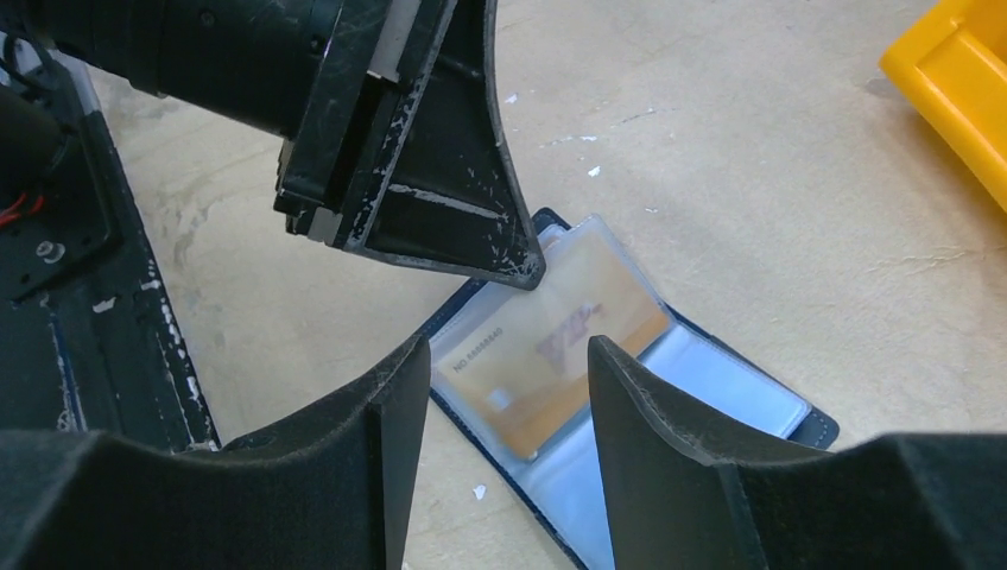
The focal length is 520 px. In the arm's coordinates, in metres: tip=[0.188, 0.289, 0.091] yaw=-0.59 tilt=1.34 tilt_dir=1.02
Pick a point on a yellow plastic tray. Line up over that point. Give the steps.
Yellow plastic tray: pixel (945, 59)
Spot straight below the gripper: (542, 403)
Gap right in the image ≈ 0.176 m
Gap up in the image ≈ 0.126 m
Image right, in the arm's axes = (cos(yaw), sin(yaw)) = (cos(-0.59), sin(-0.59)) = (0.831, -0.556)
Image up, in the arm's axes = (-sin(yaw), cos(yaw)) = (0.556, 0.831)
Move = gap right × image right + gap up × image up = 0.176 × (0.831, -0.556) + 0.126 × (0.556, 0.831) = (0.216, 0.007) m
Target = tip + move = (0.188, 0.289) + (0.216, 0.007) = (0.404, 0.296) m
Distance to move = √(0.216² + 0.007²) = 0.216 m
Lined up to begin with (within 0.02 m)? 0.216 ≥ 0.02, so no
